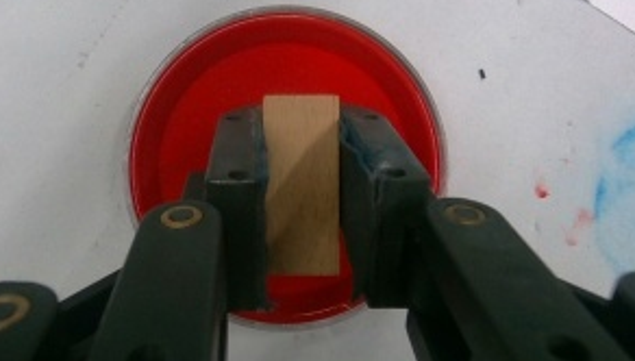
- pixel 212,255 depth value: 66 mm.
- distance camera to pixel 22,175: 126 mm.
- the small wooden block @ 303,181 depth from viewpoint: 99 mm.
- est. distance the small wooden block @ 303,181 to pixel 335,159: 8 mm.
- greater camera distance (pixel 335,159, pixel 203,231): Pixel 335,159.
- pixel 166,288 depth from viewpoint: 59 mm.
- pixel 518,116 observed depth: 132 mm.
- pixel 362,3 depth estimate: 130 mm.
